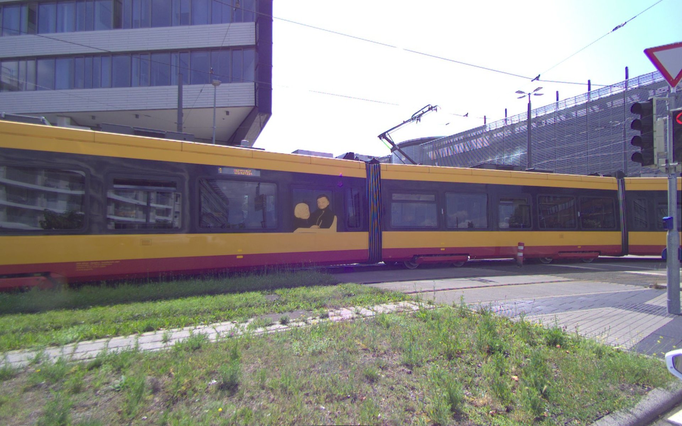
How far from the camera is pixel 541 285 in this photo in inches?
302

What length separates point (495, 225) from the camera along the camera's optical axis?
40.0 feet

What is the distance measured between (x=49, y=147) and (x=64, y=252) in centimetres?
200

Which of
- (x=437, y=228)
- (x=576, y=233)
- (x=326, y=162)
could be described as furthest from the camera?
(x=576, y=233)

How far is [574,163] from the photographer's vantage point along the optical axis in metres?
60.6

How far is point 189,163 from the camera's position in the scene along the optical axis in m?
8.15

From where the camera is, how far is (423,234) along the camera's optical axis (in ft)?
37.4

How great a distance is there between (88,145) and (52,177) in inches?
102

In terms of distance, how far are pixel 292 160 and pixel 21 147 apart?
5.56m

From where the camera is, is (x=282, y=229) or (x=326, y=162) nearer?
(x=282, y=229)

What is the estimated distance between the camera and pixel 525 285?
24.6ft

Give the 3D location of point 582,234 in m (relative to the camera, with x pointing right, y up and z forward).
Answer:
(9.16, -0.71, 13.40)

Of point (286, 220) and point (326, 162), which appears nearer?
point (286, 220)

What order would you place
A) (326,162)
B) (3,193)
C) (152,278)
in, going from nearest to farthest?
(3,193) → (152,278) → (326,162)

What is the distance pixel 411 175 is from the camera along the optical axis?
11.4 meters

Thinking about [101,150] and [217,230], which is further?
[217,230]

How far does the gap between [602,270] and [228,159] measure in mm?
10982

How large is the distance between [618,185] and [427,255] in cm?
914

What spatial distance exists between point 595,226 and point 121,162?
1573 centimetres

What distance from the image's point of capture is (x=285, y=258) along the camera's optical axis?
931cm

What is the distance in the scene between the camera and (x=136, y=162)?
7.64m

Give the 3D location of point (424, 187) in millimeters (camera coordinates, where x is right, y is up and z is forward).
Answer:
(2652, 869, 11493)

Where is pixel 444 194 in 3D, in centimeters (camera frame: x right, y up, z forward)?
(337, 68, 1170)
